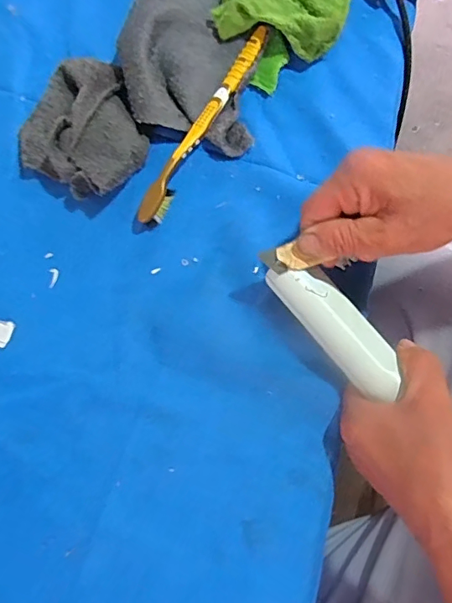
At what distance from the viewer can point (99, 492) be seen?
13.74 inches

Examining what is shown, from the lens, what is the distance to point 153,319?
0.368 meters

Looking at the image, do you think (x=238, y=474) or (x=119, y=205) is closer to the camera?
(x=238, y=474)

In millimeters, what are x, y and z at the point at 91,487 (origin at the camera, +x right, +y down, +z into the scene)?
(-90, 129, 350)

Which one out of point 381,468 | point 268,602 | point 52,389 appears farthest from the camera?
point 52,389

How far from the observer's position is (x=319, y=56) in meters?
0.392

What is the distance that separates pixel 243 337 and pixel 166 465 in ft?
0.337

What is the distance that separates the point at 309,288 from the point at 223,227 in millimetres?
92

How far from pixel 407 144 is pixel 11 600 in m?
1.020

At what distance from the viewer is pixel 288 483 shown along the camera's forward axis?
13.07 inches

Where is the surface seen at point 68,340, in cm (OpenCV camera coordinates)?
(-11.3, 3.0, 37.7)

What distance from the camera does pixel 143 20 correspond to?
38.4 centimetres

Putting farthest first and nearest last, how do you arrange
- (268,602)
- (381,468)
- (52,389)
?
(52,389)
(268,602)
(381,468)

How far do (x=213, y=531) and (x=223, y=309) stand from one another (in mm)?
151

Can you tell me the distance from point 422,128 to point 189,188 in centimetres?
83.8

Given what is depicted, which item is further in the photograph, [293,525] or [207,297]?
[207,297]

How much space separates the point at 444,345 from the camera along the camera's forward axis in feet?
1.361

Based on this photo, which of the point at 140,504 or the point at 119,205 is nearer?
the point at 140,504

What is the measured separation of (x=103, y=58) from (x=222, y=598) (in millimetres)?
418

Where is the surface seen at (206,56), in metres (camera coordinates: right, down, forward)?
(-0.013, -0.195, 0.397)

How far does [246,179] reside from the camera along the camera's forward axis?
38.1 cm

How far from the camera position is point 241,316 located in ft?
1.162

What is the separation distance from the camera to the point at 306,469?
0.331 metres
